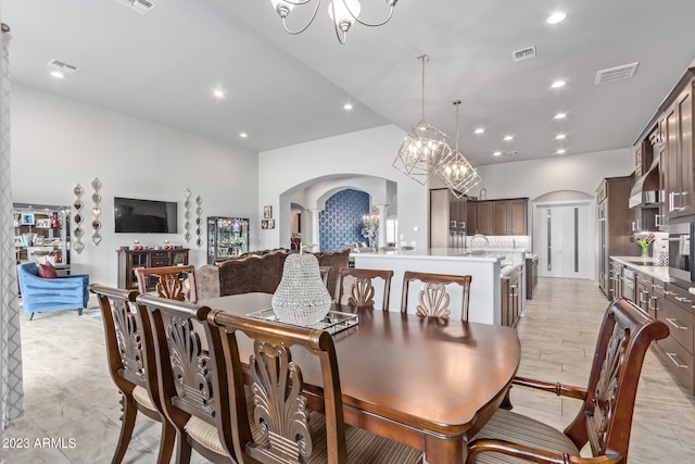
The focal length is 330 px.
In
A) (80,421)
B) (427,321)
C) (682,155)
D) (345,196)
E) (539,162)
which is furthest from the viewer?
(345,196)

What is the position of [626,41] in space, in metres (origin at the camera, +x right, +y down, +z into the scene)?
(2.64, -1.80, 3.15)

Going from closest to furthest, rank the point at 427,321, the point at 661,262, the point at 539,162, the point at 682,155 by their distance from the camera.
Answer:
the point at 427,321 < the point at 682,155 < the point at 661,262 < the point at 539,162

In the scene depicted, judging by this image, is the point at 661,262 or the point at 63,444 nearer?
the point at 63,444

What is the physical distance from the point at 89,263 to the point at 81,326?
8.38ft

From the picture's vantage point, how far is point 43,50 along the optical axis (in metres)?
4.36

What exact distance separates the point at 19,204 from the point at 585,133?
985cm

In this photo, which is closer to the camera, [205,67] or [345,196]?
[205,67]

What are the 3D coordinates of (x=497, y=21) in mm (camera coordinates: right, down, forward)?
(1282, -1796, 2830)

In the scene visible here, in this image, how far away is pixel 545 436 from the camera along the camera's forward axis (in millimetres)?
1197

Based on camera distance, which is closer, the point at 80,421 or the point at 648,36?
the point at 80,421

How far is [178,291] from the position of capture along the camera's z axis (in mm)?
2396

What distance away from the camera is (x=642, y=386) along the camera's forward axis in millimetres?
2697

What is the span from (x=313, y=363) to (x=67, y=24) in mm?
4937

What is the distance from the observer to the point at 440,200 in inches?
274

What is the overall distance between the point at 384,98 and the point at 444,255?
232cm

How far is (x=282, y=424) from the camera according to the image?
97cm

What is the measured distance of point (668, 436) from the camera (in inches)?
78.4

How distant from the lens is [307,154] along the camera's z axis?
8656 millimetres

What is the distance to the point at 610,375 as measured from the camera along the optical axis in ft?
3.36

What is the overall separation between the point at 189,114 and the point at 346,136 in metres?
3.41

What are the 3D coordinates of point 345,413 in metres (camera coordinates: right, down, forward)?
(0.00, 0.54, 0.99)

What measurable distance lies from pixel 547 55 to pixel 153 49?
4665mm
